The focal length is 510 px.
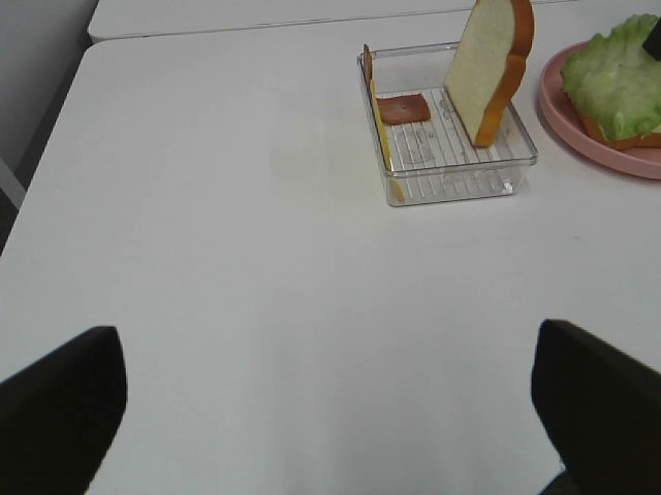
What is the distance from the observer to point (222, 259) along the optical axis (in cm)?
44.0

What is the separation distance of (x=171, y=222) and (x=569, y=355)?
41.4 cm

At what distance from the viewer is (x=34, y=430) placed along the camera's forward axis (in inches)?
3.38

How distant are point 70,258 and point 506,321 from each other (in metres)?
0.37

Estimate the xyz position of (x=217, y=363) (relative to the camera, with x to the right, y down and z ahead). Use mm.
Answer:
(-82, 103, 378)

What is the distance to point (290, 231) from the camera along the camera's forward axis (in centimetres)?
45.8

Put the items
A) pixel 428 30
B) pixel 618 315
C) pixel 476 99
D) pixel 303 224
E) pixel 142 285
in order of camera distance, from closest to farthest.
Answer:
pixel 618 315
pixel 142 285
pixel 303 224
pixel 476 99
pixel 428 30

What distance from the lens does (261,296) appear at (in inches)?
16.29

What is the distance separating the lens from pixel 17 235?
467mm

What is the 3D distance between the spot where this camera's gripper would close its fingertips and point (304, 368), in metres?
0.26

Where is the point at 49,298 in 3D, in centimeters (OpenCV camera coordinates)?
(-22.9, 6.0, 42.1)

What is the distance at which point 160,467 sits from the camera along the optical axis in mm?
333

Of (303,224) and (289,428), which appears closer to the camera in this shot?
(289,428)

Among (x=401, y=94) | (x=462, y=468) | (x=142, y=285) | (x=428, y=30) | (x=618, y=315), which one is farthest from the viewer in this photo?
(x=428, y=30)

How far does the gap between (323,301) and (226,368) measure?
9.0 centimetres

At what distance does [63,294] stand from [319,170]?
25.1cm

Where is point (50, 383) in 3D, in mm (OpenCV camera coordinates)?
(-49, 28, 91)

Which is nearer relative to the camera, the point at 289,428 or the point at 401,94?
the point at 289,428

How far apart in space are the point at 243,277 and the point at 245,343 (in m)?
0.06

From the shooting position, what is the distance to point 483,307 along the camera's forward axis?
39.9 centimetres

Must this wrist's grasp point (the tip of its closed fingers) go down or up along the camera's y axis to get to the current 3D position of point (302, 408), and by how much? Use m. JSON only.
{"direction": "down", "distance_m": 0.096}

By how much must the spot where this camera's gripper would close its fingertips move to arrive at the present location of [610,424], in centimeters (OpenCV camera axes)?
(5.1, 0.4, -2.8)

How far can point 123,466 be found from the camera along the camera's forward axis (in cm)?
33.4

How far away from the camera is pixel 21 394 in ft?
0.28

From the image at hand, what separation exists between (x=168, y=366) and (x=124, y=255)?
0.12 metres

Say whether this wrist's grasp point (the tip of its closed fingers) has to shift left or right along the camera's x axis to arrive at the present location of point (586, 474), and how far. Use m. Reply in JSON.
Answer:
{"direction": "right", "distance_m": 0.051}

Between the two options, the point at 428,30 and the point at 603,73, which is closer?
the point at 603,73
